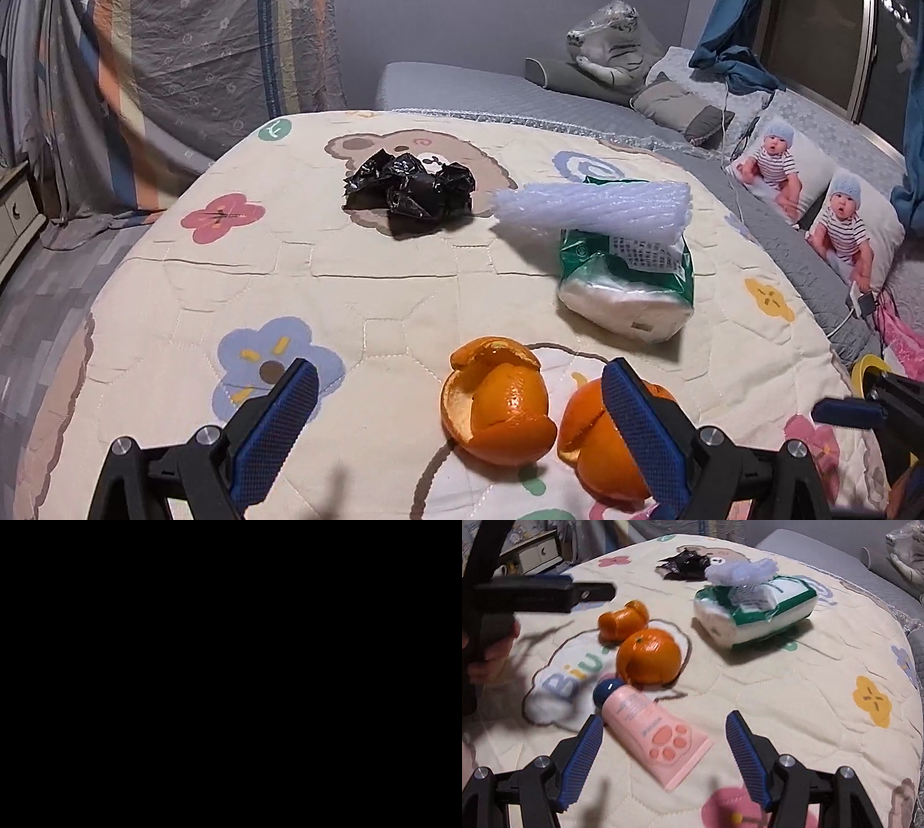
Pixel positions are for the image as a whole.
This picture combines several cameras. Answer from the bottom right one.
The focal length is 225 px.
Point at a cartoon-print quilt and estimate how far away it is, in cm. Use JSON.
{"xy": [791, 674], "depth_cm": 20.6}
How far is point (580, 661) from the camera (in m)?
0.231
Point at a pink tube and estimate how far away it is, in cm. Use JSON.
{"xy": [652, 722], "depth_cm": 15.8}
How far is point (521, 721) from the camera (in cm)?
17.4
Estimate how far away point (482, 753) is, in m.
0.141
